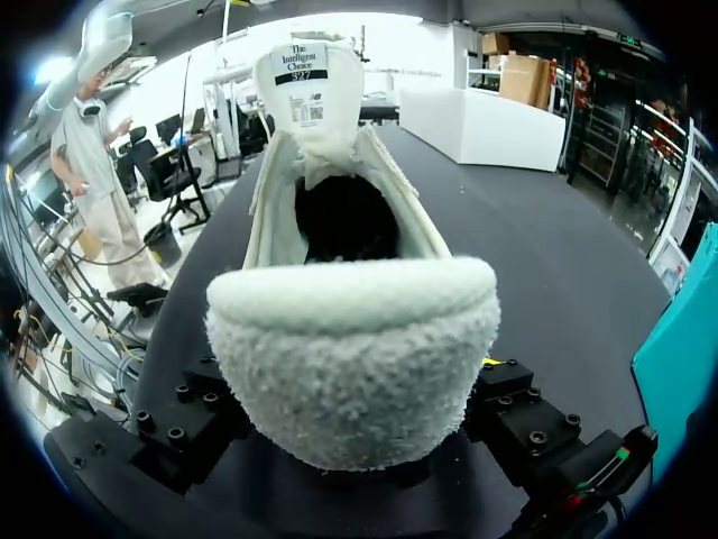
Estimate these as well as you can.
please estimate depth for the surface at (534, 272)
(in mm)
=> Estimated at 178 millimetres.
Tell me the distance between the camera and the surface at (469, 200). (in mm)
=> It's roughly 276 millimetres from the lens.
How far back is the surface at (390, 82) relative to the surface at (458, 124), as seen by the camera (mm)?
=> 2630 millimetres behind.
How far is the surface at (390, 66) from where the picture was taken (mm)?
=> The depth is 2869 millimetres.
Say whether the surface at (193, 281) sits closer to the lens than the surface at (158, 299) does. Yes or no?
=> Yes
